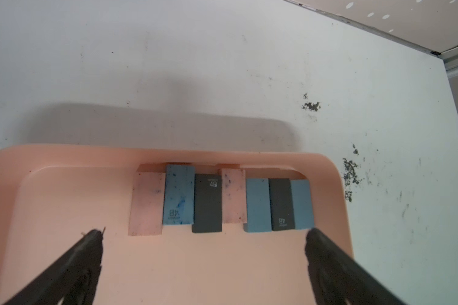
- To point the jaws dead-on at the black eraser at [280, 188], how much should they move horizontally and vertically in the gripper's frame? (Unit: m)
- right: 0.073m; down: 0.055m
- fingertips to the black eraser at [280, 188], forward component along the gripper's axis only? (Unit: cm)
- 9.2cm
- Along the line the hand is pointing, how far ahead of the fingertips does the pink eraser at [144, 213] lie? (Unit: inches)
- 2.0in
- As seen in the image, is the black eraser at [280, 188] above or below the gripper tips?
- above
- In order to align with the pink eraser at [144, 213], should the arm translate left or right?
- left
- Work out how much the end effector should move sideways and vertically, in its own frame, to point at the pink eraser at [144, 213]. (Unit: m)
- left: 0.048m; down: 0.041m
